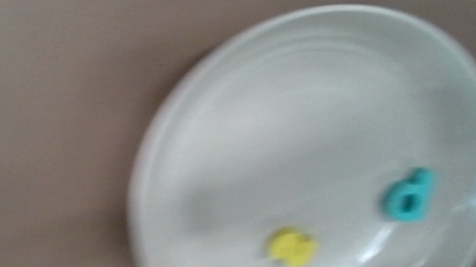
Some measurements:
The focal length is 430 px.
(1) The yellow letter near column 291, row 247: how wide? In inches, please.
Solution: 1.1
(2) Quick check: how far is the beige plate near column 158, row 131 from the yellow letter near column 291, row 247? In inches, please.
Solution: 4.2
